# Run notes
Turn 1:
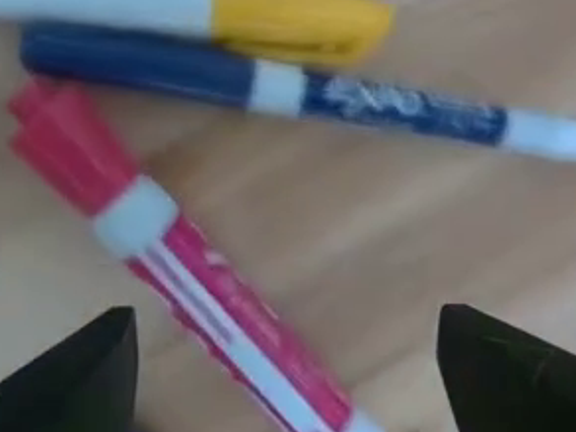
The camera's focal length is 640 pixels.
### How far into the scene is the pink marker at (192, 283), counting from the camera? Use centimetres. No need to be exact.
13 cm.

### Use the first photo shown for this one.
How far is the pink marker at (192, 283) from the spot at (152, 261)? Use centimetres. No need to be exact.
1 cm.

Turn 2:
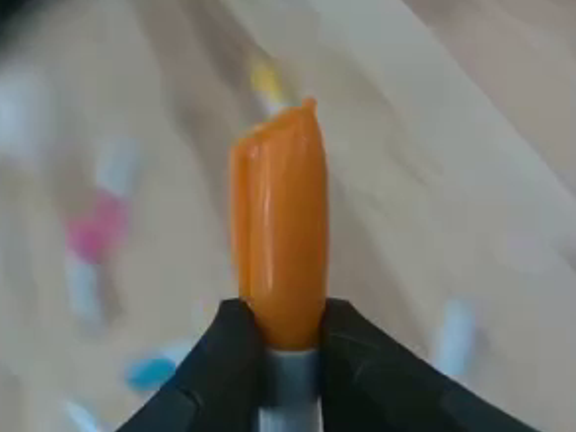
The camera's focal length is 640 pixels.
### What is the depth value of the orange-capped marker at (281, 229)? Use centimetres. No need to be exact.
10 cm.

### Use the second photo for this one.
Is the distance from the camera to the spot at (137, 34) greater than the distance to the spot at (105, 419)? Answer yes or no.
Yes.

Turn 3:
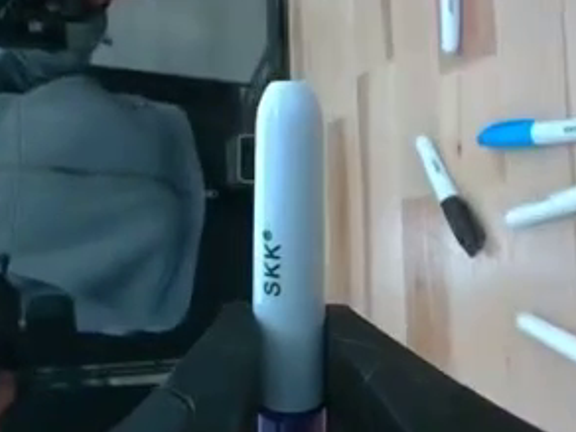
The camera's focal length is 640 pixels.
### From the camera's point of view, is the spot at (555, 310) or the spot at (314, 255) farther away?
The spot at (555, 310).

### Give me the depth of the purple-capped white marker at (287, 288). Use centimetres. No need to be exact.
9 cm.

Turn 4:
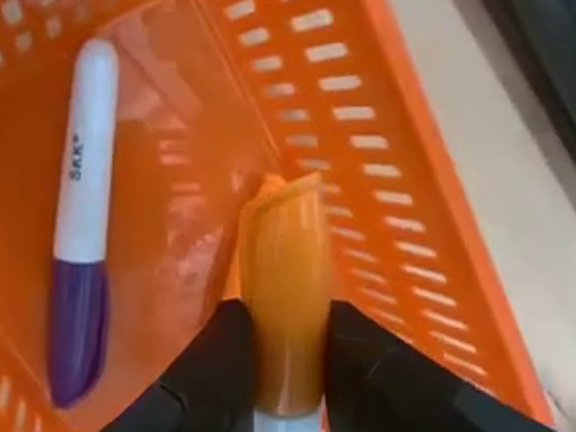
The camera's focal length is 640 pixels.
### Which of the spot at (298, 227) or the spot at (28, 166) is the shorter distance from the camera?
The spot at (298, 227).

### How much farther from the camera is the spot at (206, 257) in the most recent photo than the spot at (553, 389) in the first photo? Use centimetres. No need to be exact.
9 cm.

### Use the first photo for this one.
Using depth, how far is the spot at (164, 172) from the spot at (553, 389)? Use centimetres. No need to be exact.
9 cm.

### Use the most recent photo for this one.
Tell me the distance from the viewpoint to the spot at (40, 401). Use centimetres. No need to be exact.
16 cm.

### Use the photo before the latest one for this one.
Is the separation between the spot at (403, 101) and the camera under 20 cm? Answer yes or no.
No.

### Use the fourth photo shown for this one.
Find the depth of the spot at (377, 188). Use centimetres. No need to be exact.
15 cm.

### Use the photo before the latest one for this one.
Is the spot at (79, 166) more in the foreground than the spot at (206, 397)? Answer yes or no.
No.

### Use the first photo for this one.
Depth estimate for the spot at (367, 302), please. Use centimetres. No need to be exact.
16 cm.

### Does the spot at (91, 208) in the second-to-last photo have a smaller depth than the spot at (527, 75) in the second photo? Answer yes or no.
No.

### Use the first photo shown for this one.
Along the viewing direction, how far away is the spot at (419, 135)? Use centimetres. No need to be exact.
15 cm.

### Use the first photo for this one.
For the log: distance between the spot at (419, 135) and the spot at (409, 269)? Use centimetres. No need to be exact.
3 cm.

